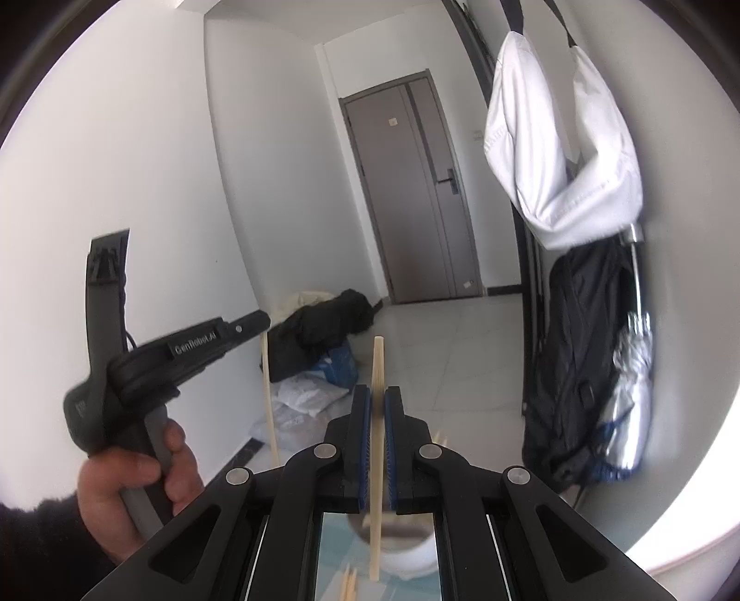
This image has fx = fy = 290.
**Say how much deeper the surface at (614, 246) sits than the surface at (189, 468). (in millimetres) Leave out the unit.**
135

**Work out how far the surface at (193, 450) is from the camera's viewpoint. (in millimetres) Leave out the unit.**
860

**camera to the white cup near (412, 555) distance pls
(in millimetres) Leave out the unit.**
225

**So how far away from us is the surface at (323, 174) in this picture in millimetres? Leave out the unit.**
1902

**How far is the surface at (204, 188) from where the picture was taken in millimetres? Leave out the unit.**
981

